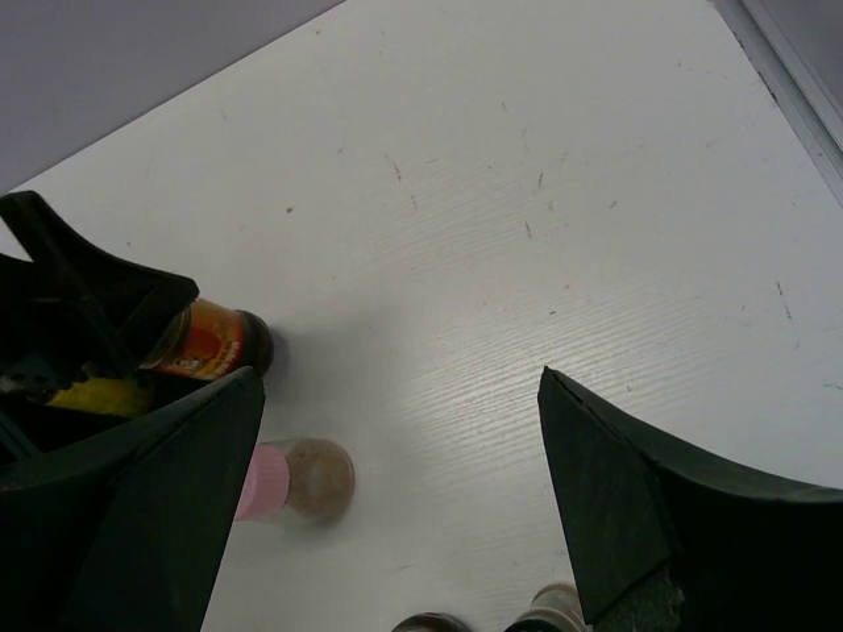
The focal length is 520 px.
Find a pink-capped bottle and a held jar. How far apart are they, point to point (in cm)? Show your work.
Pink-capped bottle: pixel (283, 481), depth ~ 32.5 cm
Held jar: pixel (212, 340), depth ~ 37.5 cm
Offset in the image plane ~ 10.9 cm
Depth offset = 37.5 - 32.5 = 5.0 cm
Straight-line distance = sqrt(offset in the image plane**2 + depth offset**2) = sqrt(10.9**2 + 5.0**2) = 12.0 cm
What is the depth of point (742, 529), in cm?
5.6
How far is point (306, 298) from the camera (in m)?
0.455
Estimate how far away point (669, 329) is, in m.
0.342
